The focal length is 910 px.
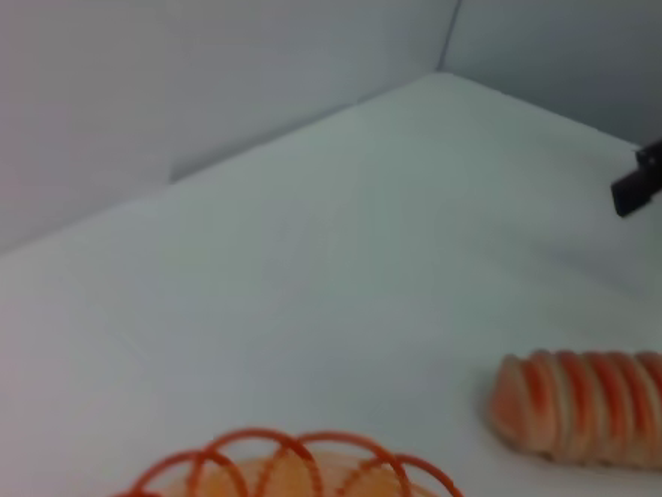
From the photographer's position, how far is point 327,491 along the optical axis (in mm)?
342

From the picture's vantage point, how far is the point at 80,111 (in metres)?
0.471

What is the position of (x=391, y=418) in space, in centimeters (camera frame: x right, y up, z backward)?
(2.8, -7.9, -42.3)

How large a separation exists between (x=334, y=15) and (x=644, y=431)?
366mm

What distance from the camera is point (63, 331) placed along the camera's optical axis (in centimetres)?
43.4

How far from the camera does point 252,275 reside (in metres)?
0.505

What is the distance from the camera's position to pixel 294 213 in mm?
574

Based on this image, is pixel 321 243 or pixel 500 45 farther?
pixel 500 45

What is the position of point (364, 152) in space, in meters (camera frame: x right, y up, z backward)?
(0.024, 0.071, -0.671)

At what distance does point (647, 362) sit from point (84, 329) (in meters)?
0.267

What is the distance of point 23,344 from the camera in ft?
1.381

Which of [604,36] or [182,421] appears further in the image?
[604,36]

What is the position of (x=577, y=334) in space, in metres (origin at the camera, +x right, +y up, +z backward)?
(0.139, -0.048, -0.514)

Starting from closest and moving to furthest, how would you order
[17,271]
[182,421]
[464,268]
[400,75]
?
[182,421], [17,271], [464,268], [400,75]

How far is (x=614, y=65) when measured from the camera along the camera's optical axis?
2.631 feet

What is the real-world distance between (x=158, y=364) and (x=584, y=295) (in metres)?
0.268

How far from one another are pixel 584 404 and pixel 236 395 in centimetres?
15.5

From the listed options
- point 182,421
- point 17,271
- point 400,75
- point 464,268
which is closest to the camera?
point 182,421

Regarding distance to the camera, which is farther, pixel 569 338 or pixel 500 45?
pixel 500 45

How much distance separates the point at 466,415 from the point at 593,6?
48.3cm

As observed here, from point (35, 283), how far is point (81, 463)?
128mm

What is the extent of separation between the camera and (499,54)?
843 mm

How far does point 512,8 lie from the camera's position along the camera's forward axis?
0.819 meters
